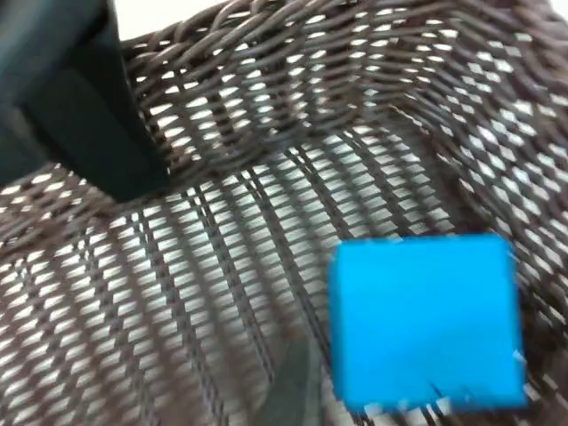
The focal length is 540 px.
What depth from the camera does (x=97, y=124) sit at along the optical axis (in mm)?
174

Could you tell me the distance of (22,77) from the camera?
0.140m

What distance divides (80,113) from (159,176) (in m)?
0.041

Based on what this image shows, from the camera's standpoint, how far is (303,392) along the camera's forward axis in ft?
0.296

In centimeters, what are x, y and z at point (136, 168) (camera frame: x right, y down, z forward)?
(-5.3, -1.6, 19.5)

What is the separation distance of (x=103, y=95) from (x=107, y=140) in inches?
0.70

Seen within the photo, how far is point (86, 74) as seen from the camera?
0.528ft

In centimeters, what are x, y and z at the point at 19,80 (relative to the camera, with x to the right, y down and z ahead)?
(-6.7, -3.3, 13.9)

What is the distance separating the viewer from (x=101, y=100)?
168 millimetres

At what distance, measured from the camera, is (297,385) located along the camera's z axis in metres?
0.093

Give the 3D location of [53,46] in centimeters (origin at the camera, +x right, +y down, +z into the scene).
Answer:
(-6.1, -4.4, 14.6)

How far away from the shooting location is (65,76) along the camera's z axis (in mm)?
158

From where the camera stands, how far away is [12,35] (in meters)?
0.137

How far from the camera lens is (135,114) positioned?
178 millimetres
